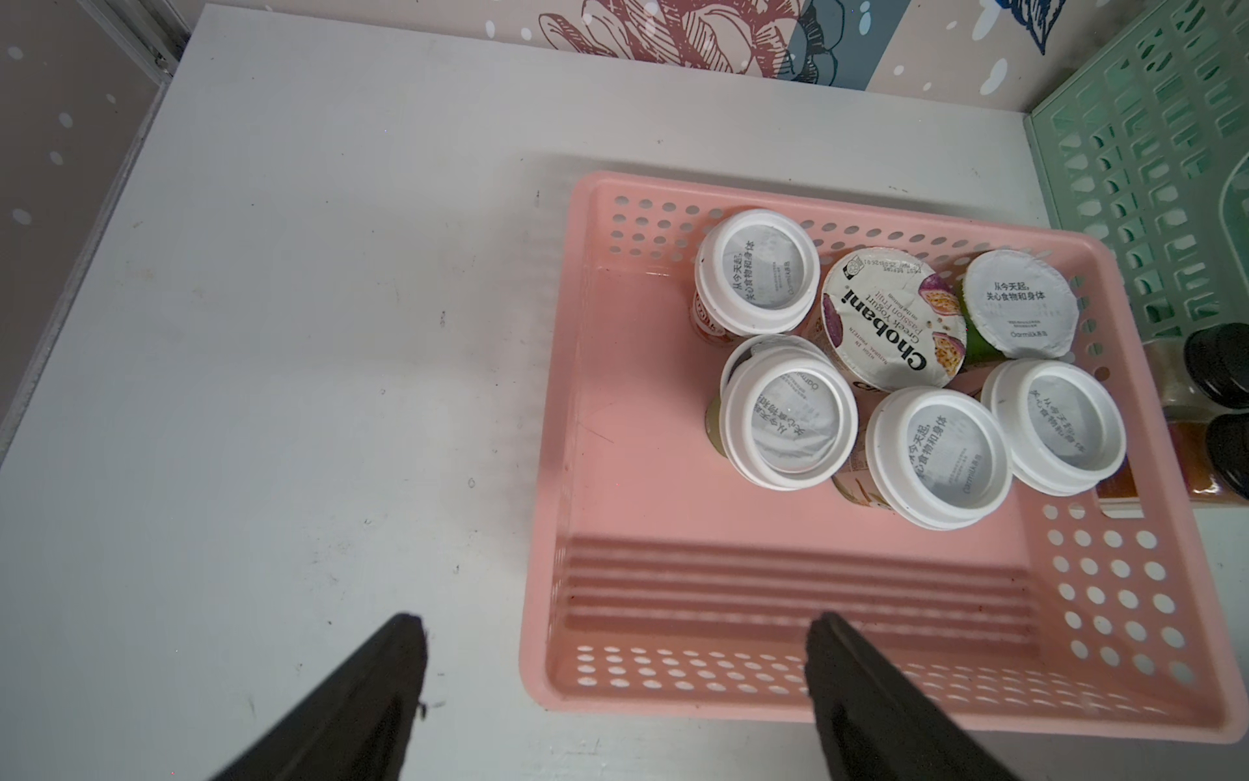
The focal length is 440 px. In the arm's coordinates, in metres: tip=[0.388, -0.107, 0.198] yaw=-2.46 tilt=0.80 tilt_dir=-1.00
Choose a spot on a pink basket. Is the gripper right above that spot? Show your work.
Pink basket: pixel (648, 515)
Spot straight below the gripper: (586, 571)
Offset right in the image ≈ 0.039 m
Offset up in the image ≈ 0.031 m
Image right, in the arm's axes = (cos(yaw), sin(yaw)) = (cos(-2.46), sin(-2.46)) = (-0.777, -0.630)
Image up, in the arm's axes = (-sin(yaw), cos(yaw)) = (0.630, -0.777)
Move = offset right × image right + offset up × image up = 0.039 × (-0.777, -0.630) + 0.031 × (0.630, -0.777) = (-0.011, -0.049) m
Target = tip + move = (0.388, -0.107) + (-0.011, -0.049) = (0.377, -0.156) m
Length of the move = √((-0.011)² + (-0.049)²) = 0.050 m
Lined up (within 0.02 m)? 0.050 ≥ 0.02, so no
